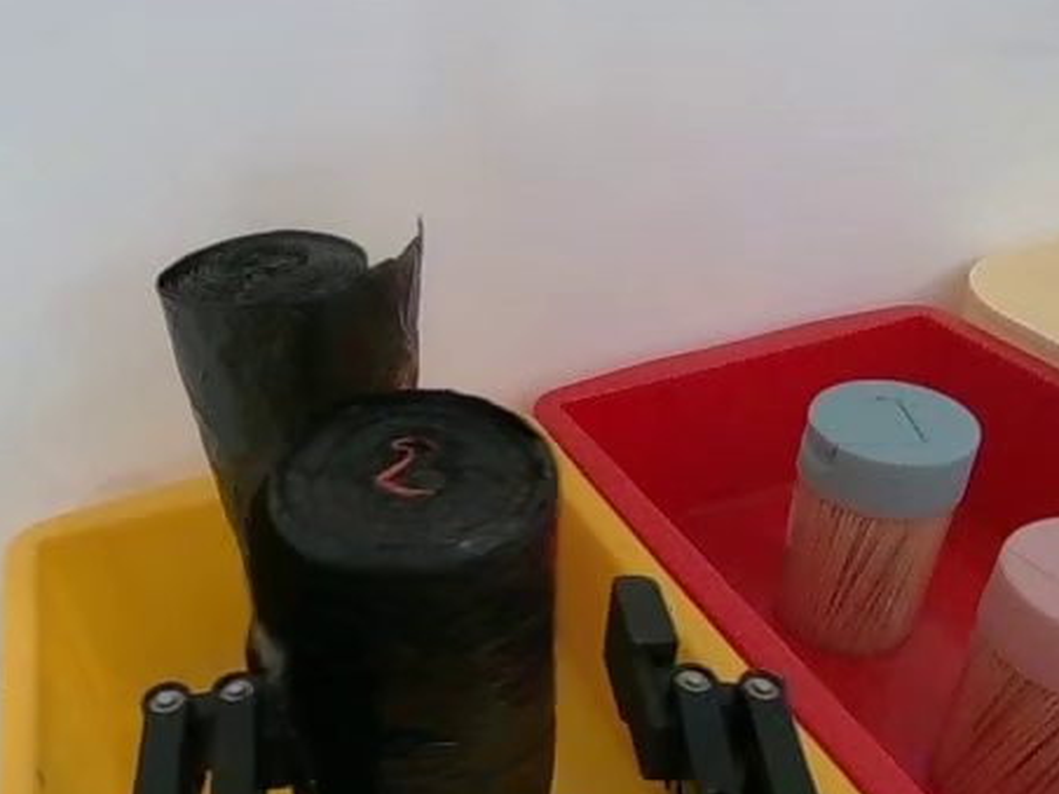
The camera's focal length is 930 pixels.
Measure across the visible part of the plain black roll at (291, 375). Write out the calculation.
True span ≈ 5.6 cm
Opposite edges: (193, 408), (417, 333)
Span in the image = √((417 - 193)² + (408 - 333)²) = 236 px
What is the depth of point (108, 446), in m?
0.315
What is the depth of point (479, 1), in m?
0.276
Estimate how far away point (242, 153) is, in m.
0.277
